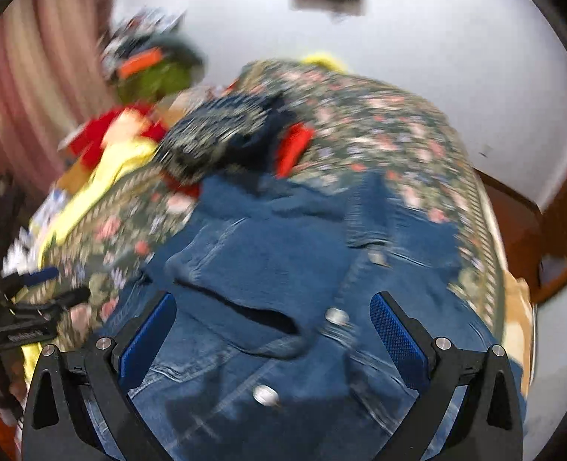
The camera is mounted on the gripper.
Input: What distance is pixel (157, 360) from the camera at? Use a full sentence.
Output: Measured from the camera, pixel (157, 360) is 16.8 centimetres away.
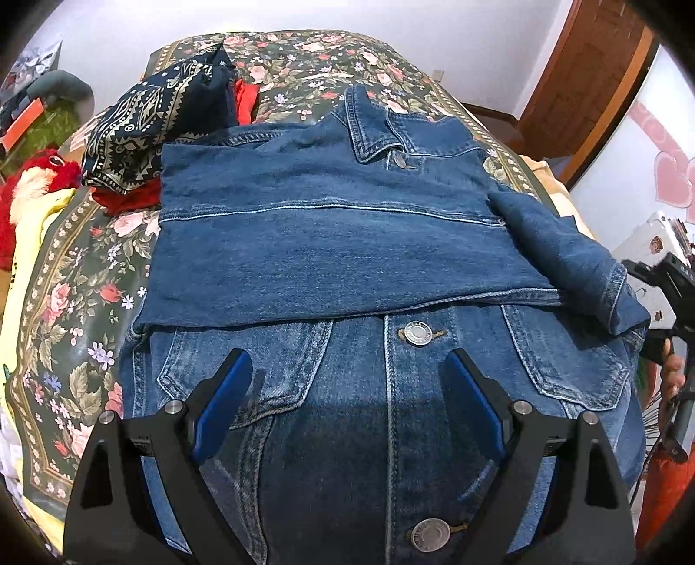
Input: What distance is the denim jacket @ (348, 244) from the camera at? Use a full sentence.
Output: Measured from the camera, the denim jacket @ (348, 244) is 17.8 centimetres away.
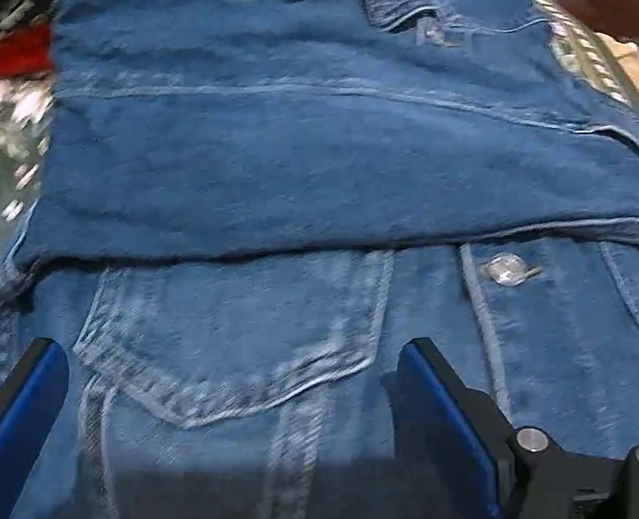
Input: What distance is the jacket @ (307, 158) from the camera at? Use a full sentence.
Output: Measured from the camera, the jacket @ (307, 158) is 19.5 centimetres away.
